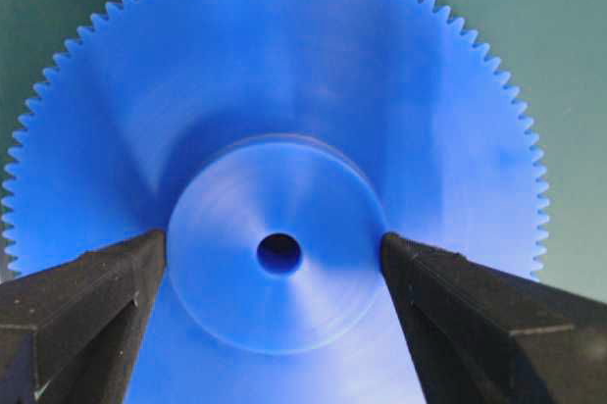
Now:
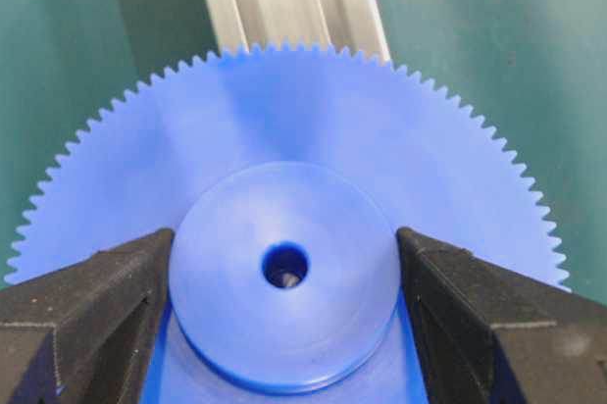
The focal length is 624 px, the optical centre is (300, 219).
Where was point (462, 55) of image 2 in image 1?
out of view
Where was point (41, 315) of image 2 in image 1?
on the gripper
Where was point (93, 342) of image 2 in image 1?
on the gripper
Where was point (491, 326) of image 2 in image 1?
on the gripper
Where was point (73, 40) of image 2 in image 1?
out of view
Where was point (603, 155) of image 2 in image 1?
out of view
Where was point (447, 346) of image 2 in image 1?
on the gripper
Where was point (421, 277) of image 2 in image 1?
on the gripper
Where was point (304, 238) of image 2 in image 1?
moved
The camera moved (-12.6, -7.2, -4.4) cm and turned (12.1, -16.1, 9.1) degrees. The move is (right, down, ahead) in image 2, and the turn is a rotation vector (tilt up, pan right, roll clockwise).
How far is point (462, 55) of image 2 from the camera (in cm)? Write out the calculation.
In image 1: out of view, so can't triangulate
Estimated depth ≈ 24.2 cm
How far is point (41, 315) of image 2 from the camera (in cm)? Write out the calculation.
In image 1: it moves with the camera, so can't triangulate
Estimated depth ≈ 10.3 cm
